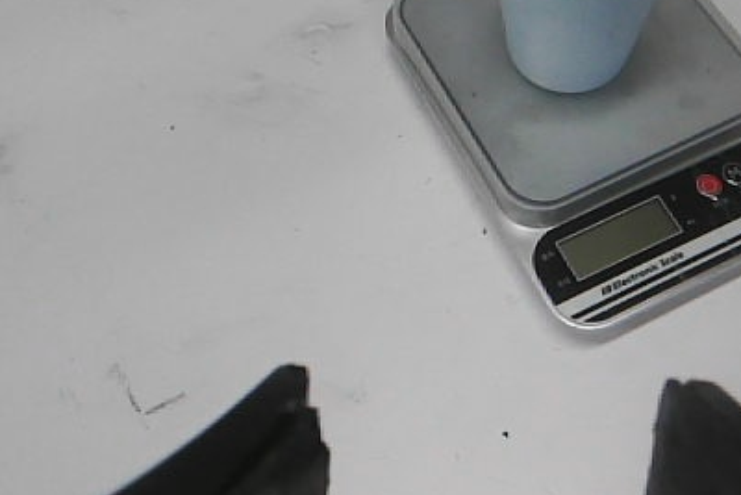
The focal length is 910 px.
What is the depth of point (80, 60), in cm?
46.9
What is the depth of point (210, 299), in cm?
40.5
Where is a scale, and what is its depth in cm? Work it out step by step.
Pixel: (640, 190)
Edge pixels: (479, 182), (736, 37)
Size in the image = sqrt((736 - 479)^2 + (182 - 37)^2) = 295 px
Actual size: about 14.4 cm
Depth = focal length * actual size / size in the image = 910 * 14.4 / 295 = 44.4 cm
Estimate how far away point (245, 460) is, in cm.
9.2
